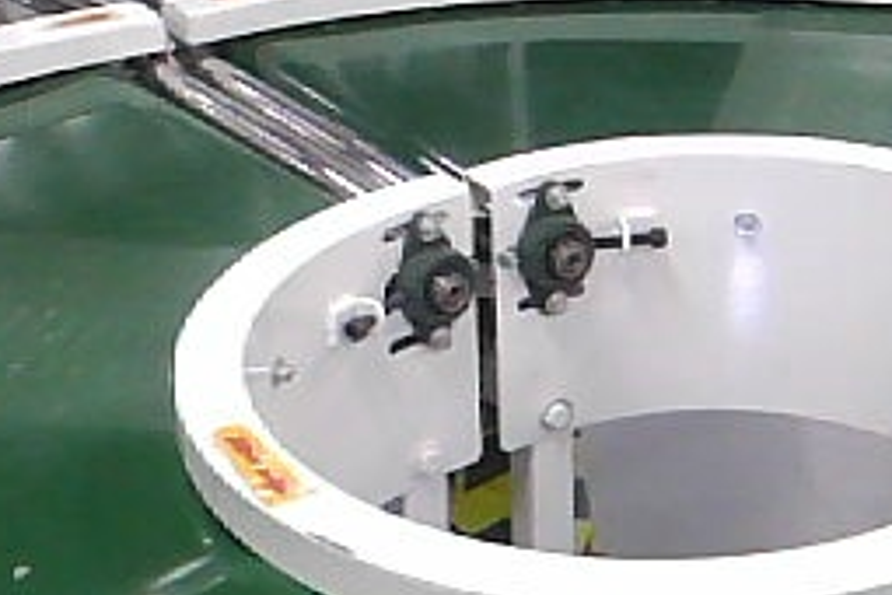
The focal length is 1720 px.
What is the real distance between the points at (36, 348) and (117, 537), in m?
0.230
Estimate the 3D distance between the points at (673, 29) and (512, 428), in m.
0.628
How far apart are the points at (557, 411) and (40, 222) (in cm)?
42.2
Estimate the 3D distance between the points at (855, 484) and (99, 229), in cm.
139.1
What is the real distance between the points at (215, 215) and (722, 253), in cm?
39.4
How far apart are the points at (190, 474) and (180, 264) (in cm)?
30.4
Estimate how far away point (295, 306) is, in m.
1.138
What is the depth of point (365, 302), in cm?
120.2
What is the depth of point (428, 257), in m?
1.224
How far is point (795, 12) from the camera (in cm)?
179.4
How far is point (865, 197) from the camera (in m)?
1.303
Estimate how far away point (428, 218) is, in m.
1.236
